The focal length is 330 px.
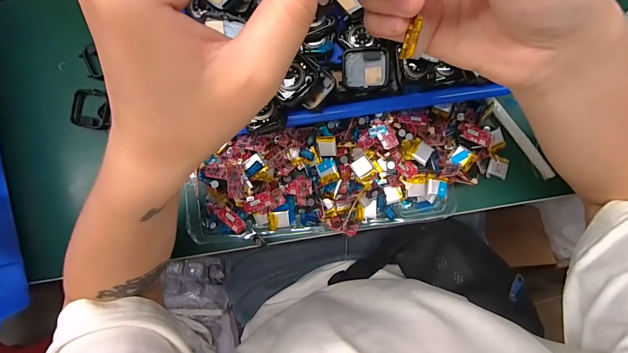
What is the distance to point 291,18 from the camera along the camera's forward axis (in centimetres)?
11.5

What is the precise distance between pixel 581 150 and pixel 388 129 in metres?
0.143

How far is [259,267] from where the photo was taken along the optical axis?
20.94 inches

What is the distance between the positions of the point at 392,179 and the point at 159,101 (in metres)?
0.239

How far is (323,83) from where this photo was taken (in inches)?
11.72

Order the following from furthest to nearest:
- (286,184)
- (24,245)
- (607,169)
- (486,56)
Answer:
(24,245) > (286,184) > (607,169) > (486,56)

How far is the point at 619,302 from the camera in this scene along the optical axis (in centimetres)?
21.5

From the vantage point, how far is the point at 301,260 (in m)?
0.512

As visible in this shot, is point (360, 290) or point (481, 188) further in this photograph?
point (360, 290)

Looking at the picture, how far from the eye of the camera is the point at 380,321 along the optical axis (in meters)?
0.304

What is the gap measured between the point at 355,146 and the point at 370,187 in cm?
4.1

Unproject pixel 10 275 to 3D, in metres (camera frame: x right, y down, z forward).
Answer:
(-0.294, 0.096, 0.329)

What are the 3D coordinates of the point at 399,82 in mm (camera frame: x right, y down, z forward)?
(78, -86, 303)

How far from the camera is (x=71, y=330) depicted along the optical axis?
24.4cm

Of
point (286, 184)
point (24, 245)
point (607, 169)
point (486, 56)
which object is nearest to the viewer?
point (486, 56)

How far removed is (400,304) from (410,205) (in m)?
0.098

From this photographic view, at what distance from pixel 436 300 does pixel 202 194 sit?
0.247 m

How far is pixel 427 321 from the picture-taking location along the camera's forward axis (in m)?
0.287

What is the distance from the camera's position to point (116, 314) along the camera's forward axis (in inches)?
9.69

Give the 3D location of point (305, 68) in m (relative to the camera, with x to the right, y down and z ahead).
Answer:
(-0.007, -0.092, 0.284)

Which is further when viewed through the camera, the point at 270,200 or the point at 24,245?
the point at 24,245

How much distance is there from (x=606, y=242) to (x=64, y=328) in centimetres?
41.1

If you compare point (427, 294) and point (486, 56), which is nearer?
point (486, 56)
